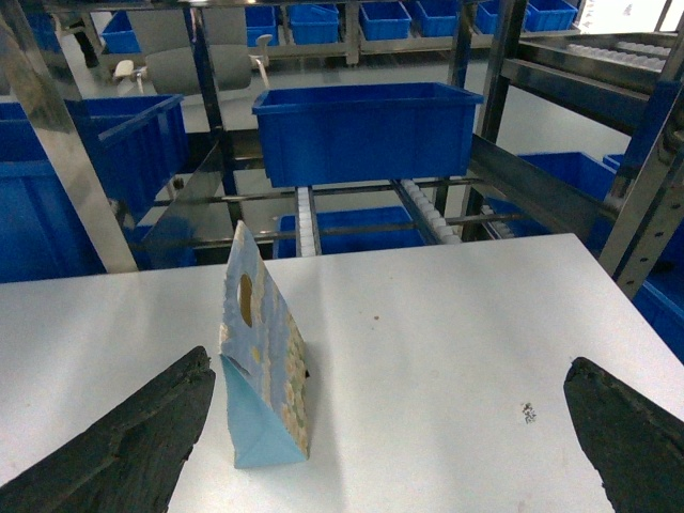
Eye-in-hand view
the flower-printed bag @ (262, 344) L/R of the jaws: left
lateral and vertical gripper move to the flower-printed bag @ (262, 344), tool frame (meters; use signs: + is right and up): -0.073, -0.122
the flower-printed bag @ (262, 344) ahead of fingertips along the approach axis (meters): 0.149
